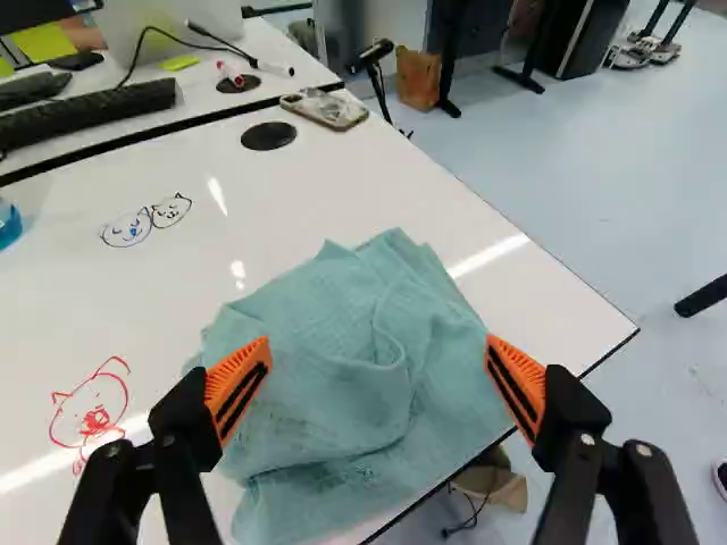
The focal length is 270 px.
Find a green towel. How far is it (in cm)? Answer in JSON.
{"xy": [377, 402], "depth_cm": 18.5}
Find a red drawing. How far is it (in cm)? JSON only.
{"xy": [86, 417], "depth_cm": 20.5}
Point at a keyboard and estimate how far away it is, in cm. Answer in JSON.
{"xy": [130, 99], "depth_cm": 45.8}
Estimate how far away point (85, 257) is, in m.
0.298
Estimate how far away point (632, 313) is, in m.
1.130
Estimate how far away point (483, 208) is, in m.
0.337
